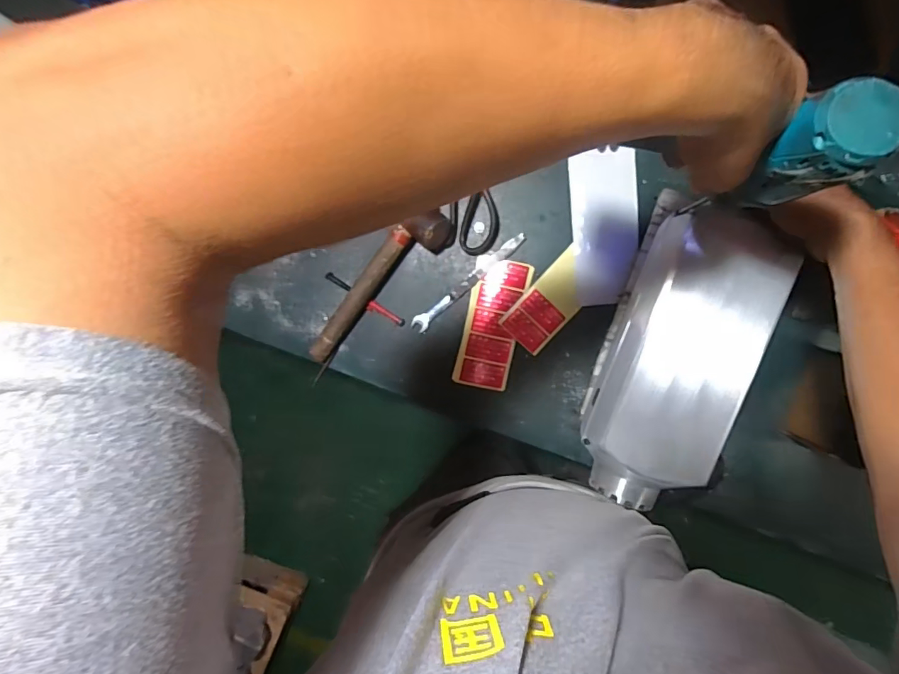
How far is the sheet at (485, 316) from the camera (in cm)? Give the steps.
Opposite edges: (509, 259), (477, 388)
True size parallel to the image plane ≈ 19.5 cm
Size in the image = √((509 - 477)² + (388 - 259)²) = 133 px
Focal length ≈ 470 px
Depth = focal length × true size / size in the image = 470 × 19.5 / 133 = 68.9 cm
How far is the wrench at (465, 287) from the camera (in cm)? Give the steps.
Opposite edges: (413, 328), (521, 233)
True size parallel to the image plane ≈ 21.0 cm
Size in the image = √((521 - 413)² + (328 - 233)²) = 144 px
Depth = focal length × true size / size in the image = 470 × 21.0 / 144 = 68.5 cm
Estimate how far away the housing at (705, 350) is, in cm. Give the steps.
Opposite edges: (738, 210), (624, 507)
True size parallel to the image plane ≈ 38.8 cm
Size in the image = √((738 - 624)² + (507 - 210)²) = 318 px
Depth = focal length × true size / size in the image = 470 × 38.8 / 318 = 57.3 cm
